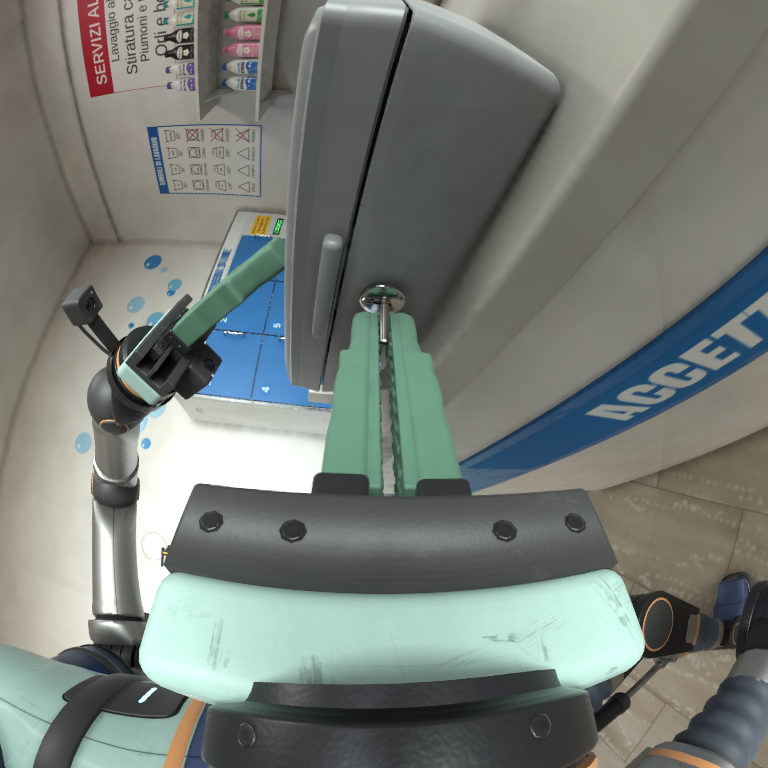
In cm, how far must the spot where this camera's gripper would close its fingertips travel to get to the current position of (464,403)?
19.1

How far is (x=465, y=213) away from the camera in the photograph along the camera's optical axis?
0.414 ft

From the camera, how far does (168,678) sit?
0.103 feet

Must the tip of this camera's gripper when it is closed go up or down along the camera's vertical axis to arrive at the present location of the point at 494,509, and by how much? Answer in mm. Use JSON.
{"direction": "down", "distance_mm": 49}

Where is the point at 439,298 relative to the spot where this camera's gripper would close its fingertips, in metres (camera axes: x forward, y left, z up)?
(0.011, -0.029, 0.018)

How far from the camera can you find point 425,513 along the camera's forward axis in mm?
61

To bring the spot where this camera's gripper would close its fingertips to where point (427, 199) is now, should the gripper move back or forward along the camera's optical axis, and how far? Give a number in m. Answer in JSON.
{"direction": "back", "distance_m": 0.047}

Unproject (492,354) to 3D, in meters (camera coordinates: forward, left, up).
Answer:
(0.174, -0.054, 0.015)

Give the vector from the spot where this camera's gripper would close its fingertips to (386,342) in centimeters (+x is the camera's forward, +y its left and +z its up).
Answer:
(-2.1, -0.2, -0.9)

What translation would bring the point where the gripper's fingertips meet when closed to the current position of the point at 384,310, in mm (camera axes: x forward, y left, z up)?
(-15, -1, 6)

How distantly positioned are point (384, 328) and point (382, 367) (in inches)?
0.87

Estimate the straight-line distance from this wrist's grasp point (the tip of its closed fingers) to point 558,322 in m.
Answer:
0.124

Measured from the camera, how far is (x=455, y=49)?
0.218 feet

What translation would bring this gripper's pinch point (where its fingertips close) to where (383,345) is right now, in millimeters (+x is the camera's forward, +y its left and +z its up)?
(-21, 0, -10)

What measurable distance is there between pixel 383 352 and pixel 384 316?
0.015 m

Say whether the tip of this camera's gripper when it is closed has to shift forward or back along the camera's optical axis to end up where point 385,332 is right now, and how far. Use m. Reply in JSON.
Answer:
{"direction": "back", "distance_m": 0.020}

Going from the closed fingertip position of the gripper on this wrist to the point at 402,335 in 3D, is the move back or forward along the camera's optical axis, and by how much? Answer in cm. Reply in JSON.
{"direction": "back", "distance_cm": 2.5}

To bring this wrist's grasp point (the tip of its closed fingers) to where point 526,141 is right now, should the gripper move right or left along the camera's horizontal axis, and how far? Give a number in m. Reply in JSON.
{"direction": "right", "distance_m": 0.049}

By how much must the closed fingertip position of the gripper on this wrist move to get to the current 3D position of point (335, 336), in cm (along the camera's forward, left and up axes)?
(3.4, 2.7, 0.1)
